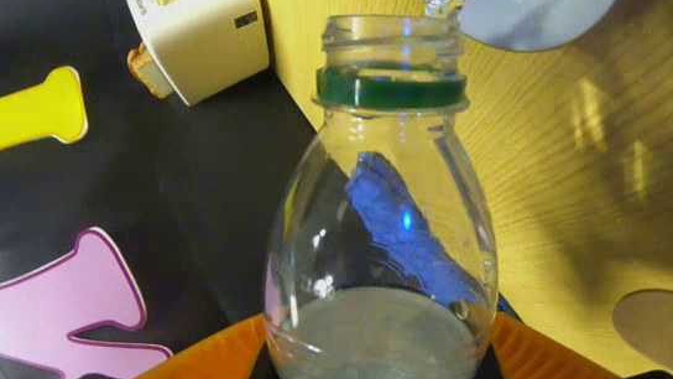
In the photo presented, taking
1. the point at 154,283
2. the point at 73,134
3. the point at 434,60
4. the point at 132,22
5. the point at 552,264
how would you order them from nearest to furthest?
the point at 434,60 < the point at 552,264 < the point at 154,283 < the point at 73,134 < the point at 132,22

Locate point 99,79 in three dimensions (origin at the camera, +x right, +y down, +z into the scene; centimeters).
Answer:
(-41.2, -19.2, 56.8)

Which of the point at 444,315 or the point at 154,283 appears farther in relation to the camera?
the point at 154,283

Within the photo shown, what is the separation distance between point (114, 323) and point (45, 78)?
1.642ft

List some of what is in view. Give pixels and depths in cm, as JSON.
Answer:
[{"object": "bottle", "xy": [380, 259], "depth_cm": 8.3}]

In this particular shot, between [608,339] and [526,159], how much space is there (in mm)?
188

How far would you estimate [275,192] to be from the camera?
1.716ft

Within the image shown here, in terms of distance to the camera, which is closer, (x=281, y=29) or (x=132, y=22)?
(x=281, y=29)

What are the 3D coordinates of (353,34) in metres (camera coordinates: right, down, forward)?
(0.003, -0.036, 0.076)

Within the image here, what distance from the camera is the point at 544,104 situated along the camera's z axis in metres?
0.171

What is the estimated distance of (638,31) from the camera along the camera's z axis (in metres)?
0.100

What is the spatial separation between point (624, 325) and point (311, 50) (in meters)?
0.418

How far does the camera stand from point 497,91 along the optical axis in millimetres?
197

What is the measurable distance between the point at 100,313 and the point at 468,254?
476 mm

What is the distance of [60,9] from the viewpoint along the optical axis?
628 millimetres

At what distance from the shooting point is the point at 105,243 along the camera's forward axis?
1.463 feet

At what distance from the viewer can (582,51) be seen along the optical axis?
13.0cm

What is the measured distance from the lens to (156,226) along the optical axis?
0.473m
